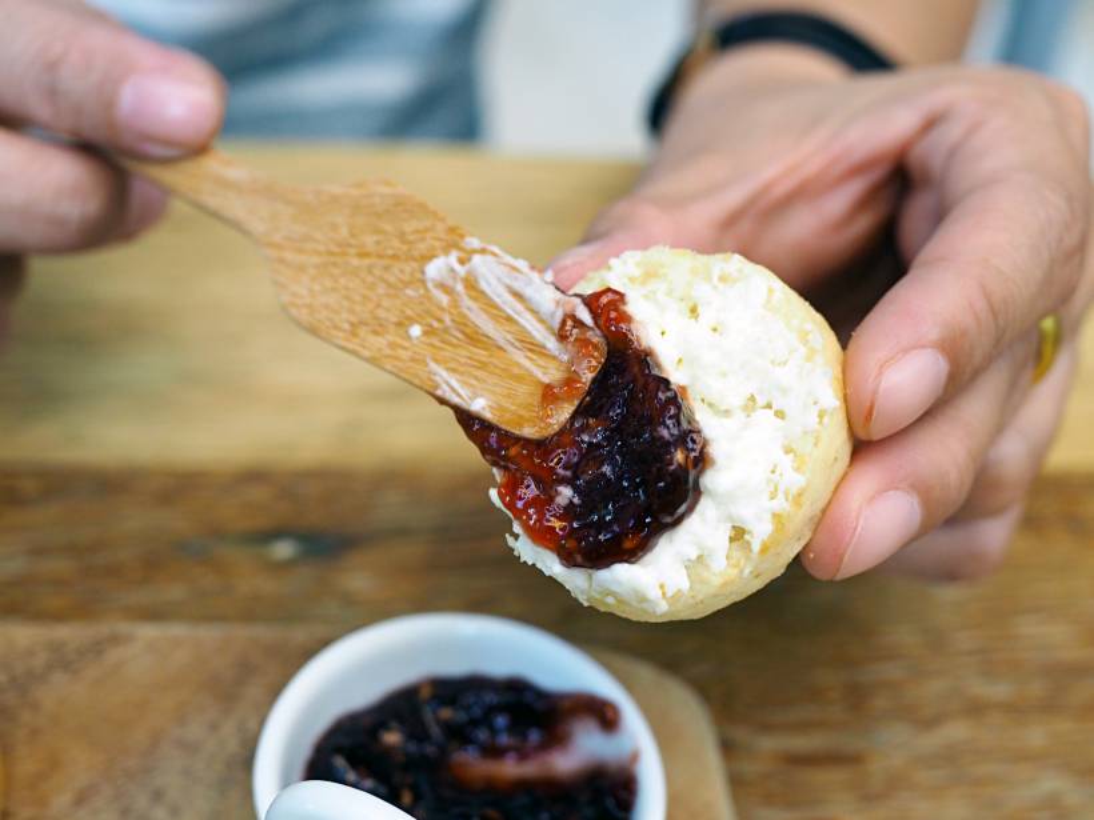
What's the physical length of the scone at (683, 442)? The object referred to as the scone at (683, 442) is roughly 5.7 cm long.
